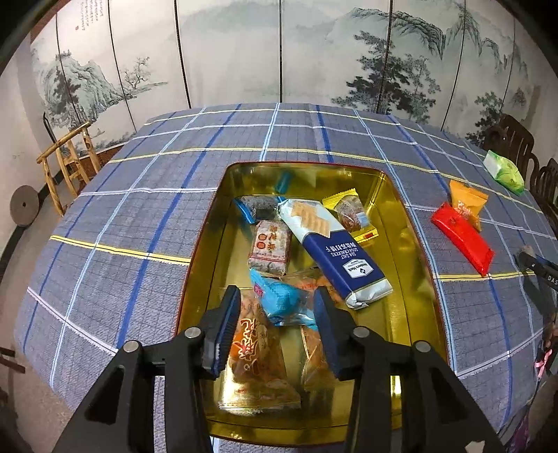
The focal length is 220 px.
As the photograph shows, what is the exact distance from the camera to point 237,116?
1.450ft

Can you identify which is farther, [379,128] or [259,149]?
[379,128]

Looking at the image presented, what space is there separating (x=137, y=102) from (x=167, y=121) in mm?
863

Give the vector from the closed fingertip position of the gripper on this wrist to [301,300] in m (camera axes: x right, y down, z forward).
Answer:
(0.016, 0.006, 0.005)

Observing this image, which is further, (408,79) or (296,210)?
(408,79)

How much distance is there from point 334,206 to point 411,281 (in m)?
0.108

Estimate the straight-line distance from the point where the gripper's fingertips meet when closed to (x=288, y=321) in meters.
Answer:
0.023

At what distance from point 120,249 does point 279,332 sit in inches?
8.17

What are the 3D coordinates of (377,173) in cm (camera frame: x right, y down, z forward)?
(10.9, -7.0, 21.0)

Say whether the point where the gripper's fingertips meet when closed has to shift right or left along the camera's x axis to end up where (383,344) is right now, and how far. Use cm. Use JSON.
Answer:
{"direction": "right", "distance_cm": 3.9}

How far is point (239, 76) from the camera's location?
2.700 ft

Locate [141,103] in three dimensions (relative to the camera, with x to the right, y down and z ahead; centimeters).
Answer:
(-82.7, -81.0, 92.1)

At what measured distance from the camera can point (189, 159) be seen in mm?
324

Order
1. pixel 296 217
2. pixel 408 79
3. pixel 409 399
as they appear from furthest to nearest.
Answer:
pixel 408 79 → pixel 296 217 → pixel 409 399

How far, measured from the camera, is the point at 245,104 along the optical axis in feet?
1.662

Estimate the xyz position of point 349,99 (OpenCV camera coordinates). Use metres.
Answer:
(0.357, -0.685, 0.866)

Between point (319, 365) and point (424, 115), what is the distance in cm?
132.4

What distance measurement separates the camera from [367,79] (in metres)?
0.760

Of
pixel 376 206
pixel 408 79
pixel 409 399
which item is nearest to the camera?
pixel 409 399

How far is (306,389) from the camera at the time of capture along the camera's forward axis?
0.128m

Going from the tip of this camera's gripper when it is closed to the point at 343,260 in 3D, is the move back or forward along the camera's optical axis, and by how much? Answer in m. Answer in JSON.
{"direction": "forward", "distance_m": 0.031}

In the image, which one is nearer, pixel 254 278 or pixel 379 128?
pixel 254 278

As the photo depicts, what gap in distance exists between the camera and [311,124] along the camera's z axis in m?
0.402

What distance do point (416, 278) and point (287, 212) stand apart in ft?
0.419

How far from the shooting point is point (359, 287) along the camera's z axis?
0.143 metres

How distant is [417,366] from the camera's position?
5.2 cm

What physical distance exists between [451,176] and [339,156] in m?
0.242
